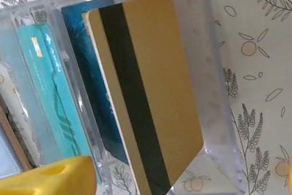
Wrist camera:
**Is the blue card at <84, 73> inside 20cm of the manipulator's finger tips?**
Yes

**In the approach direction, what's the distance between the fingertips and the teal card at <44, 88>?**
0.07m

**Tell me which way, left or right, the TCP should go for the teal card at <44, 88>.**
Left

